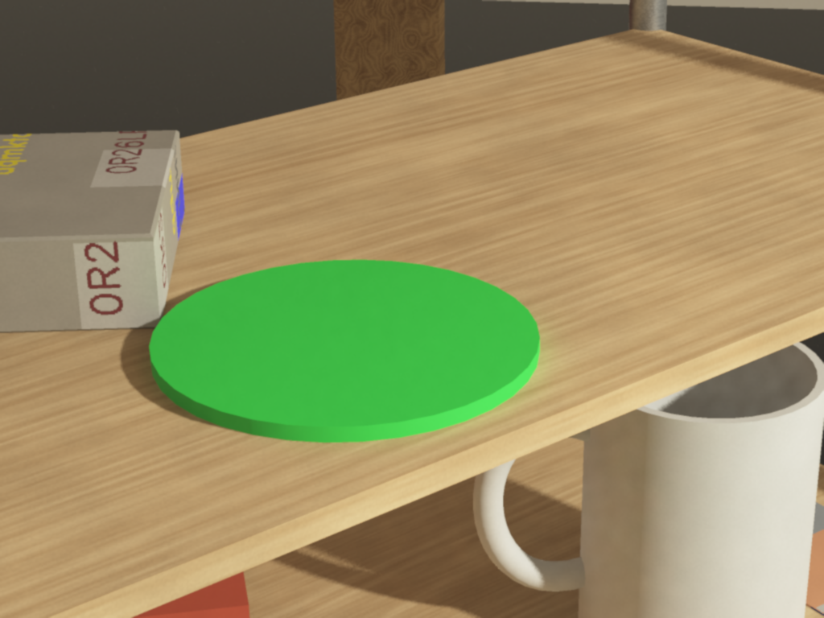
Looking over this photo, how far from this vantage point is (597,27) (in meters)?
4.206

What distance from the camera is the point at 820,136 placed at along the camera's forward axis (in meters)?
0.573

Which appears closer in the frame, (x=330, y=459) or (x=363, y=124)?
(x=330, y=459)

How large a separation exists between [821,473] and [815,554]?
0.203 ft

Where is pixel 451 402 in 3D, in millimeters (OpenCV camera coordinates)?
(9, 21, 393)

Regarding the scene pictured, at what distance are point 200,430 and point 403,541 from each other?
0.857 ft

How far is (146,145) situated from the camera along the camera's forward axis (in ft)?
1.615

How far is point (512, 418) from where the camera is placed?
15.52 inches

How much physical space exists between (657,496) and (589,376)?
5.05 inches

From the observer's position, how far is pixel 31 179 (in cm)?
46.8

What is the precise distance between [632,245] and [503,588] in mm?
173

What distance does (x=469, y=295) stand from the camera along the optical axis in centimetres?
44.7

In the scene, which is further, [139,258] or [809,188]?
[809,188]

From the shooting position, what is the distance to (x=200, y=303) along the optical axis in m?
0.445

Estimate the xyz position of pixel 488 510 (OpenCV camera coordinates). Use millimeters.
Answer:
(25, 65, 559)

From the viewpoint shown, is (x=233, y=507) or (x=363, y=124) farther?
(x=363, y=124)

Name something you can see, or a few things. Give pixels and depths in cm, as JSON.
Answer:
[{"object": "coaster", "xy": [344, 351], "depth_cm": 41.8}]

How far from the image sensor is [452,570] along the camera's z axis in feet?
2.044
